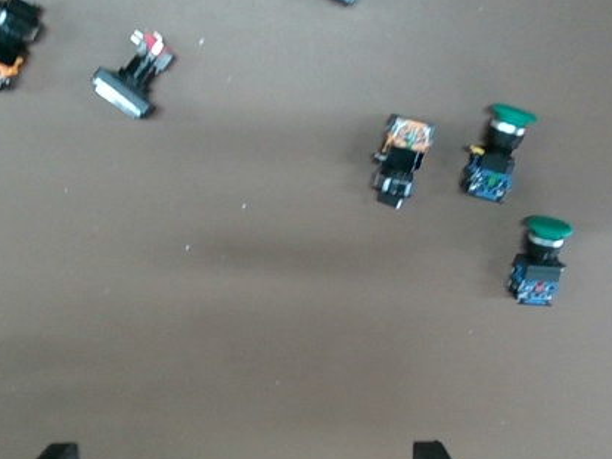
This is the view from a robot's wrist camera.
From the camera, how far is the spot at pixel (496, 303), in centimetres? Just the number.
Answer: 56.3
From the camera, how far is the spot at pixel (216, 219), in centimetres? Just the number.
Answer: 52.8
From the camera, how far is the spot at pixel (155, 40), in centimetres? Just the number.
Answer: 46.5
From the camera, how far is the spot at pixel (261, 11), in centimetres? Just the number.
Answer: 47.4
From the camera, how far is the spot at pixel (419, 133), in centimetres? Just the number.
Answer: 48.5
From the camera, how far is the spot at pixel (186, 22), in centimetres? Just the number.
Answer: 47.5
